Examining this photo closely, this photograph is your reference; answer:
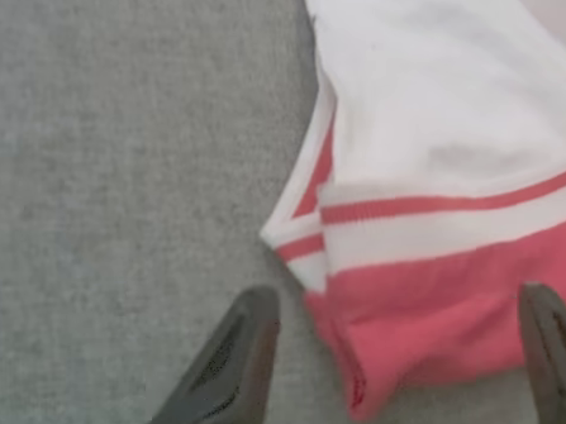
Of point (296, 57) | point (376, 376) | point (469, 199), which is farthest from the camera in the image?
point (296, 57)

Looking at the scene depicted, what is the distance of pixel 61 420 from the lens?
0.108 m

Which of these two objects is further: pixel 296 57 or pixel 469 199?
pixel 296 57

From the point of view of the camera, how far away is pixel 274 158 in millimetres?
145

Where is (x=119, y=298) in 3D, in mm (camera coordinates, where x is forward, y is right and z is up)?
(121, -30, -16)

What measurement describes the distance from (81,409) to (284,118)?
0.078 m

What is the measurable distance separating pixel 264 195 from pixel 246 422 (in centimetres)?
6.6

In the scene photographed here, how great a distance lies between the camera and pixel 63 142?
0.434 feet

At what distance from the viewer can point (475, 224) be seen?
136mm

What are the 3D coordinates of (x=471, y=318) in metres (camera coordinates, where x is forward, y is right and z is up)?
(0.126, 0.040, -0.023)

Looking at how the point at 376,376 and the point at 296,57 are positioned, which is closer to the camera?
the point at 376,376

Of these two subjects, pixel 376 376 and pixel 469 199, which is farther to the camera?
pixel 469 199

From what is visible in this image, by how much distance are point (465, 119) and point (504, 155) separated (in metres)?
0.014

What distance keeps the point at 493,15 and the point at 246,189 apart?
0.317 feet

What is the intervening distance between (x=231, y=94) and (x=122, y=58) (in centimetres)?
2.4

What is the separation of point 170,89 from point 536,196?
9.2 cm

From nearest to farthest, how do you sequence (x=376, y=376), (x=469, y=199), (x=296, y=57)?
1. (x=376, y=376)
2. (x=469, y=199)
3. (x=296, y=57)

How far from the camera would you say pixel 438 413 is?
0.420 feet

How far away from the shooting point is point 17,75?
137 mm

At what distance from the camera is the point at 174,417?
78 millimetres

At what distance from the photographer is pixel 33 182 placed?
127mm

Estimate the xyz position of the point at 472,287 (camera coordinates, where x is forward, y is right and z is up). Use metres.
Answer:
(0.130, 0.042, -0.017)

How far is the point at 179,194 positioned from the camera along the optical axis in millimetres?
134
